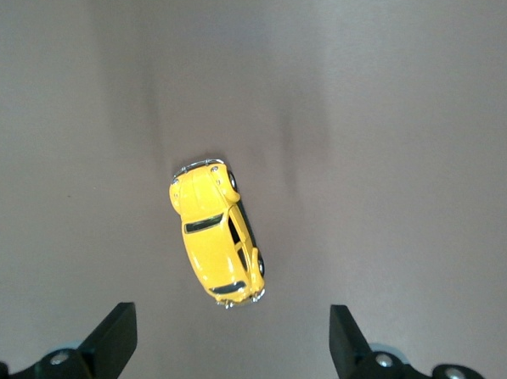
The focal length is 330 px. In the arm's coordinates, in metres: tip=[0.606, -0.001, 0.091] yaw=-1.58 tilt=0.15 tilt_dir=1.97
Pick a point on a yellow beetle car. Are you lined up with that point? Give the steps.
Yellow beetle car: at (226, 260)
Spot straight below the gripper: (257, 253)
Error right in the picture ≈ -0.019 m
Error up in the picture ≈ 0.003 m
Picture right, in the arm's axes = (cos(yaw), sin(yaw)) = (cos(-1.58), sin(-1.58)) = (-0.009, -1.000)
Picture up, in the arm's axes = (-sin(yaw), cos(yaw)) = (1.000, -0.009)
Move = error right · picture right + error up · picture up = -0.019 · (-0.009, -1.000) + 0.003 · (1.000, -0.009) = (0.003, 0.019) m
New position = tip + move = (0.606, -0.001) + (0.003, 0.019) = (0.609, 0.018) m
Length of the move = √(0.003² + 0.019²) = 0.019 m
Lined up (within 0.02 m)? 0.019 < 0.02, so yes
